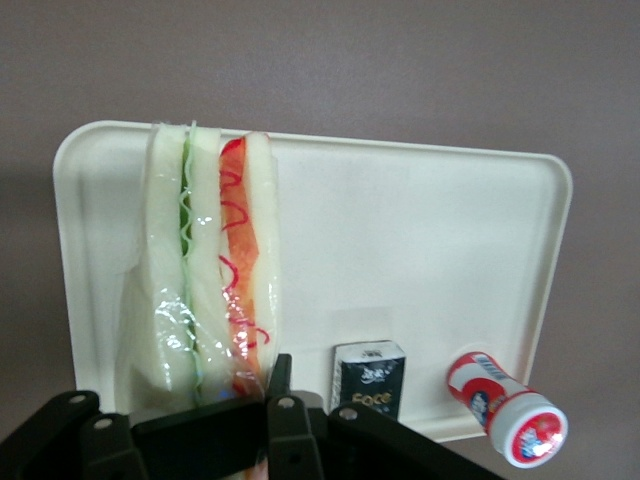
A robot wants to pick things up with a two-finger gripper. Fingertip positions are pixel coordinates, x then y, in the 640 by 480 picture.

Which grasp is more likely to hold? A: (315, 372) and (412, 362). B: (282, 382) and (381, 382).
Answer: A

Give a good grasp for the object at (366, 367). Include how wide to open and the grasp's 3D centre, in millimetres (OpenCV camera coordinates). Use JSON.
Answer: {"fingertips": [[321, 378], [405, 371]], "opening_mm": 75, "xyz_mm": [35, 108, 324]}

